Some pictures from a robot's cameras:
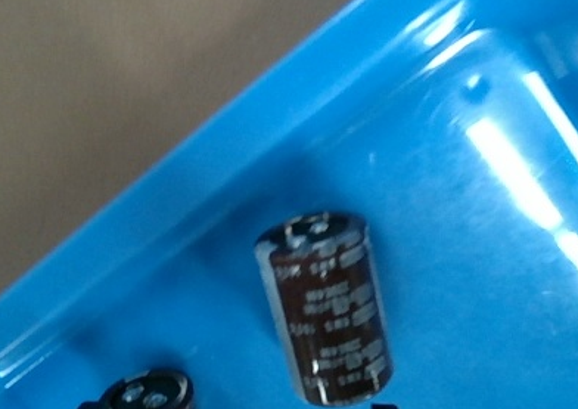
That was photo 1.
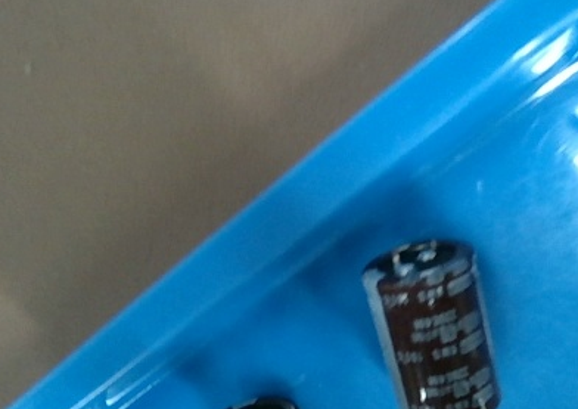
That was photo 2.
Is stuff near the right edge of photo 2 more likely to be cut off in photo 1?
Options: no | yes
no
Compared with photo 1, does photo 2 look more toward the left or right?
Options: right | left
left
